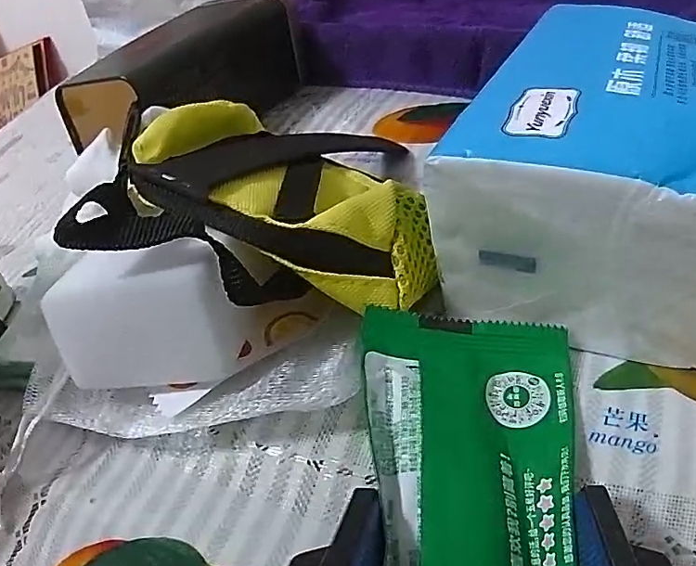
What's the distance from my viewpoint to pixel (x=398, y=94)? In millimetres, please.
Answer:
About 303mm.
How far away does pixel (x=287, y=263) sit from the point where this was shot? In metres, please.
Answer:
About 0.140m.
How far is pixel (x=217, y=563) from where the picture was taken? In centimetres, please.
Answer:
About 12.1cm.
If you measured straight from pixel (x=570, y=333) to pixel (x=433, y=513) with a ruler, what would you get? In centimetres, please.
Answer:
About 6.7cm.
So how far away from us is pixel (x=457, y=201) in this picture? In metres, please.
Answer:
About 0.135m.
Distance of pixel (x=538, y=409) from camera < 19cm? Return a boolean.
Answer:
True
